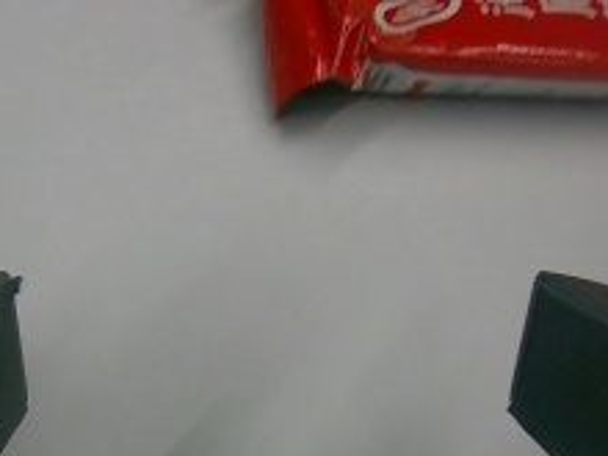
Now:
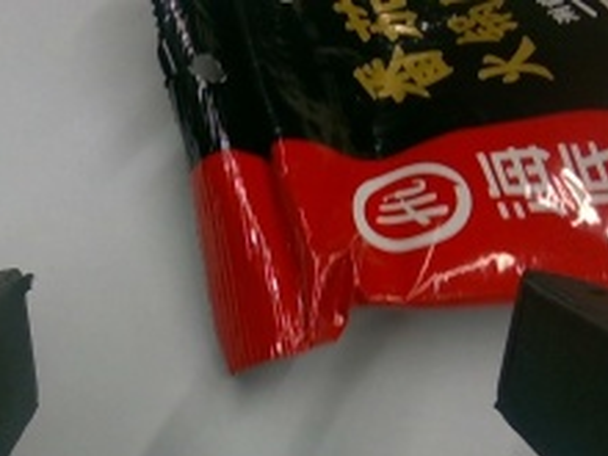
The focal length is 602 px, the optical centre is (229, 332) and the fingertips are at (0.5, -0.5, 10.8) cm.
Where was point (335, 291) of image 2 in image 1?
[355, 43]
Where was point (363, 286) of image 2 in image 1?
[377, 41]
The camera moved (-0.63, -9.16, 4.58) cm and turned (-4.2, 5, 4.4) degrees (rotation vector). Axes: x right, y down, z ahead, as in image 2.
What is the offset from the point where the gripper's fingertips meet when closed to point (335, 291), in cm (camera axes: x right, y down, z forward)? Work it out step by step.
Match in image 1: (355, 43)
Lens distortion: small
With the camera's turn undone = (355, 43) rotated by (4.2, -5, -4.4) degrees = (280, -16)
Disparity in y = -16 - 291 = -307 px
Pixels from centre = -16 - 332 = -348 px
Depth = (focal length · move down - pixels from centre · move ahead) / disparity = (602 · (-9.16) - (-348) · 4.58) / (-307) = (-5514.32 - (-1593.84)) / (-307) = -3920.48 / (-307) = 12.8 cm
Right of the camera = (x - centre x) · depth / focal length = (335 - 229) · 12.8 / 602 = 2.3 cm
Down from the camera = (y - centre y) · depth / focal length = (291 - 332) · 12.8 / 602 = -0.9 cm
From the fingertips = (right, down, depth) - fingertips = (2.3, -0.9, 12.8) - (0.5, -0.5, 10.8) = (1.8, -0.4, 2.0) cm
Between the fingers? no
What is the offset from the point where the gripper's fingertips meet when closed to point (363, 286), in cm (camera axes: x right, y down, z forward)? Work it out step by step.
Match in image 1: (377, 41)
Lens distortion: small
With the camera's turn undone = (377, 41) rotated by (4.2, -5, -4.4) degrees = (302, -19)
Disparity in y = -19 - 286 = -305 px
Pixels from centre = -19 - 332 = -351 px
Depth = (focal length · move down - pixels from centre · move ahead) / disparity = (602 · (-9.16) - (-351) · 4.58) / (-305) = (-5514.32 - (-1607.58)) / (-305) = -3906.74 / (-305) = 12.8 cm
Right of the camera = (x - centre x) · depth / focal length = (363 - 229) · 12.8 / 602 = 2.8 cm
Down from the camera = (y - centre y) · depth / focal length = (286 - 332) · 12.8 / 602 = -1.0 cm
From the fingertips = (right, down, depth) - fingertips = (2.8, -1.0, 12.8) - (0.5, -0.5, 10.8) = (2.3, -0.5, 2.0) cm
Between the fingers? no
